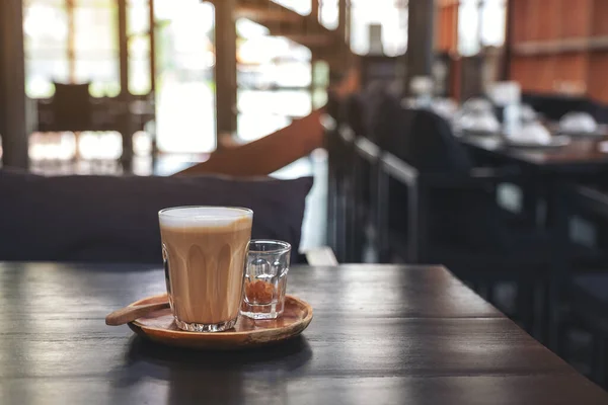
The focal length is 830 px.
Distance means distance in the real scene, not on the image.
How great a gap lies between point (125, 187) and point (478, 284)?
1.69 meters

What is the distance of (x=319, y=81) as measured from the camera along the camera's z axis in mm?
10805

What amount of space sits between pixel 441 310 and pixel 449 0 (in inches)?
478

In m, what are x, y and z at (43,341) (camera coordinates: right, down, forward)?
(-0.29, 0.16, 0.93)

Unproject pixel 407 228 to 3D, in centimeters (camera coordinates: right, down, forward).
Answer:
(43, 11, 346)

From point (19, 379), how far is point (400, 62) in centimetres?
755

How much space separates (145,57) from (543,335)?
8280 millimetres

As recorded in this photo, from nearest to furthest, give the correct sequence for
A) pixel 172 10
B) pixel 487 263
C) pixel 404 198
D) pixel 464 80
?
pixel 487 263, pixel 404 198, pixel 464 80, pixel 172 10

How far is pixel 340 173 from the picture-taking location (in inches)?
205

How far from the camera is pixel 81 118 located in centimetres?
792

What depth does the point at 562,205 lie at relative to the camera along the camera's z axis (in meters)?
2.87

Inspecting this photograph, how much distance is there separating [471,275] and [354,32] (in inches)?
371

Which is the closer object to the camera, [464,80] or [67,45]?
[464,80]

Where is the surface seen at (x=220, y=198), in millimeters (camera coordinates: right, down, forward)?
(-167, -7, 1662)

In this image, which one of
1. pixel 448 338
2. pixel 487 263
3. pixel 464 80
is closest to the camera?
pixel 448 338

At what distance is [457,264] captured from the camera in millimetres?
2875

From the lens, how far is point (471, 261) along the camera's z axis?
2865 mm

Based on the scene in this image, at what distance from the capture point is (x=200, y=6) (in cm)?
1073

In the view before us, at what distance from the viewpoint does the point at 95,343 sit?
92 cm

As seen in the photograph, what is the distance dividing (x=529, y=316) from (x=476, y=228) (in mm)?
403

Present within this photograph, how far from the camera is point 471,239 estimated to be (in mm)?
2984

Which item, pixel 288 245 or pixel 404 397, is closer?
pixel 404 397

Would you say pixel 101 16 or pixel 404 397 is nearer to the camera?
pixel 404 397
